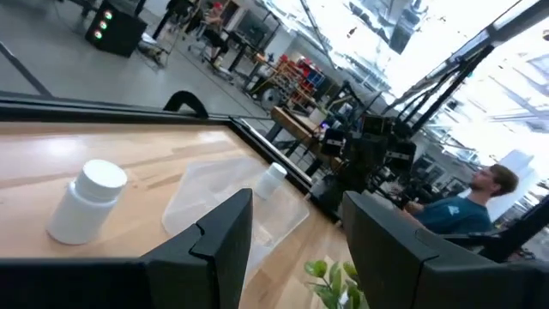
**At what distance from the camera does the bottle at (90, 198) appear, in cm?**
23.2 cm

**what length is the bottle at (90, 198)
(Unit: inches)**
3.1 in

